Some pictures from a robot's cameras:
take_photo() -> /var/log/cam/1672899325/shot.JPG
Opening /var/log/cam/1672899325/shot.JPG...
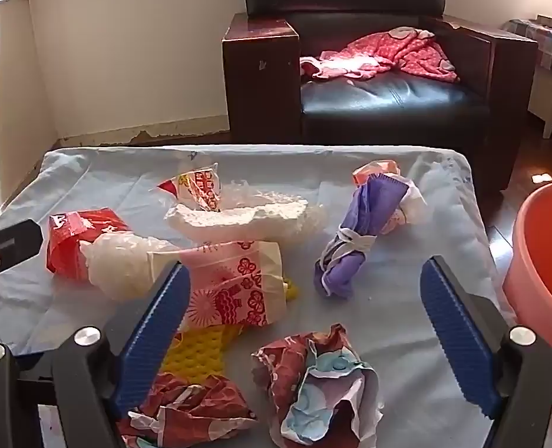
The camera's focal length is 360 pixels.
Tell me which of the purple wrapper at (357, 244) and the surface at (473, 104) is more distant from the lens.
surface at (473, 104)
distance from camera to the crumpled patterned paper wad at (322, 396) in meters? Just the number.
0.183
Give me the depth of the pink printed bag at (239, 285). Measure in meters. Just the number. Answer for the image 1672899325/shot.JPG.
0.224
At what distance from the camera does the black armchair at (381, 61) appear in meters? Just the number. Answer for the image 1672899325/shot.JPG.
1.086
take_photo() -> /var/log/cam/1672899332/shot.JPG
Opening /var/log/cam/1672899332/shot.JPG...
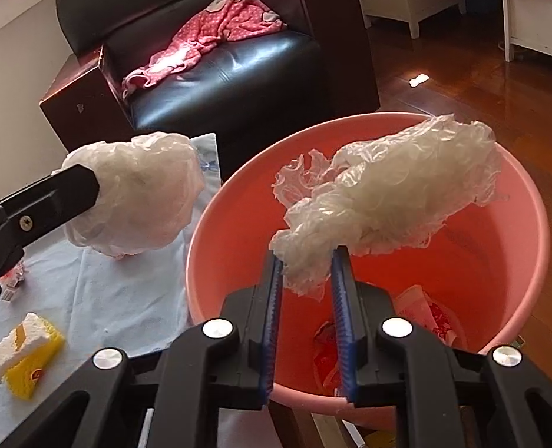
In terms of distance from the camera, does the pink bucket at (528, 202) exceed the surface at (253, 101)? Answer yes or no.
no
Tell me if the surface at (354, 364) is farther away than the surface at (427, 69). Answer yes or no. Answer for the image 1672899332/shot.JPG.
no
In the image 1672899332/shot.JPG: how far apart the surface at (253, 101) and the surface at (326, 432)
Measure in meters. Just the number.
0.784
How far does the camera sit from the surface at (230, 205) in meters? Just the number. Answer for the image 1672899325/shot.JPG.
0.269
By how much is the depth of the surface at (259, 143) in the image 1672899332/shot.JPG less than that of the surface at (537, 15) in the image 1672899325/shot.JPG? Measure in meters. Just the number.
0.329
